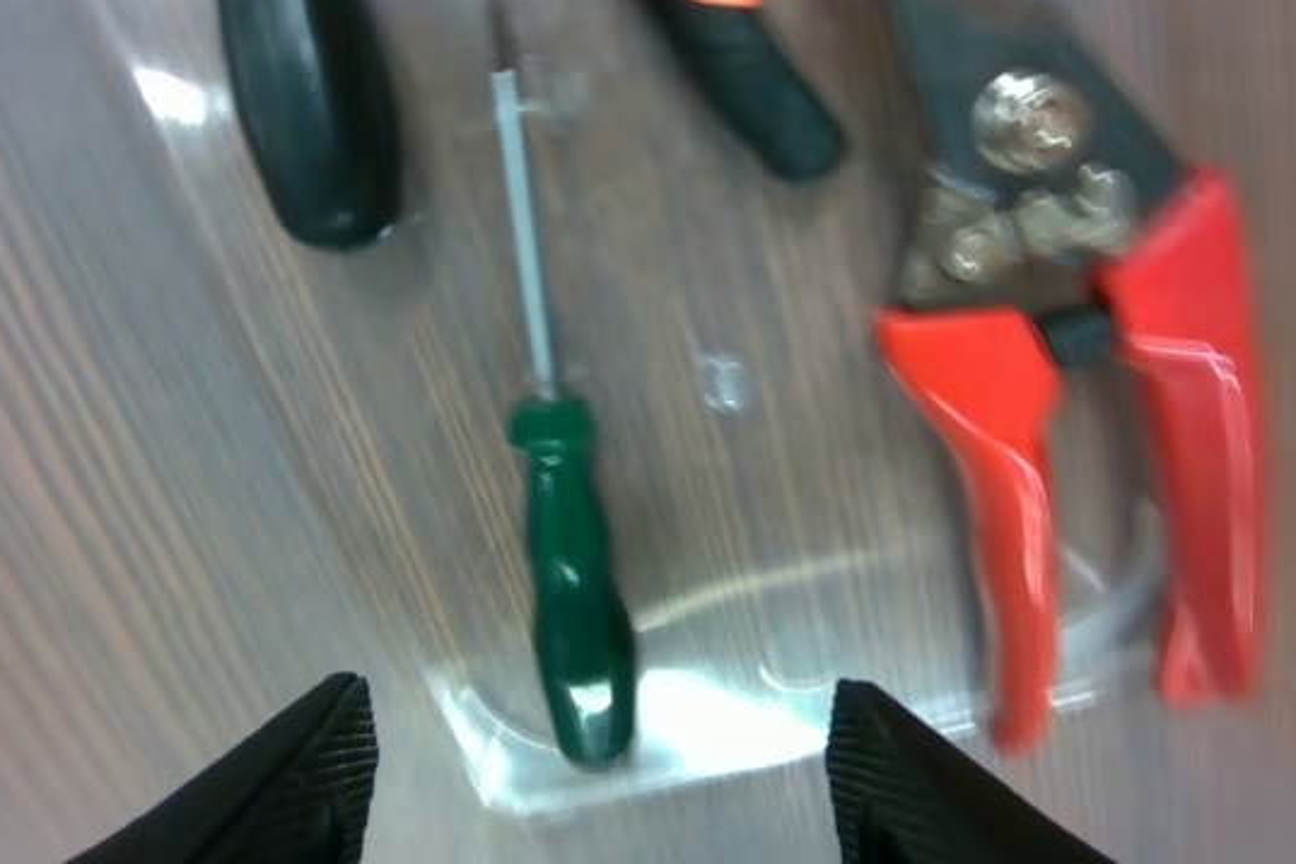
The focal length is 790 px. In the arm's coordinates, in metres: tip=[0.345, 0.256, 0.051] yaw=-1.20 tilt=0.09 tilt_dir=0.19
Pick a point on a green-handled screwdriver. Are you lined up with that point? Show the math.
Green-handled screwdriver: at (570, 597)
Spot straight below the gripper: (596, 537)
Offset right in the image ~ -0.005 m
Offset up in the image ~ -0.009 m
Image right, in the arm's axes = (cos(yaw), sin(yaw)) = (cos(-1.20), sin(-1.20)) = (0.362, -0.932)
Image up, in the arm's axes = (-sin(yaw), cos(yaw)) = (0.932, 0.362)
Move = offset right * image right + offset up * image up = -0.005 * (0.362, -0.932) + (-0.009) * (0.932, 0.362) = (-0.010, 0.001) m
New position = tip + move = (0.345, 0.256) + (-0.010, 0.001) = (0.335, 0.257) m
Length of the move = sqrt((-0.010)**2 + 0.001**2) = 0.010 m
Lined up (within 0.02 m)? 0.010 < 0.02, so yes
